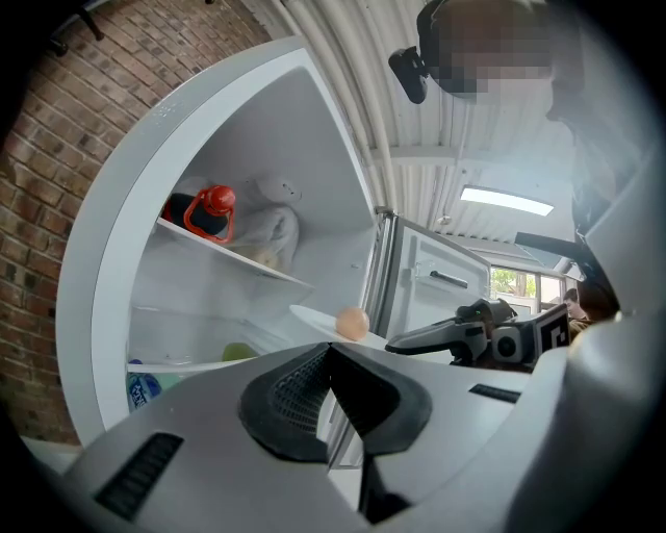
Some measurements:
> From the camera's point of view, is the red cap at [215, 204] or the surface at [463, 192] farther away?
the surface at [463, 192]
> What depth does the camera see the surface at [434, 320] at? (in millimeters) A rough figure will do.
around 379 millimetres
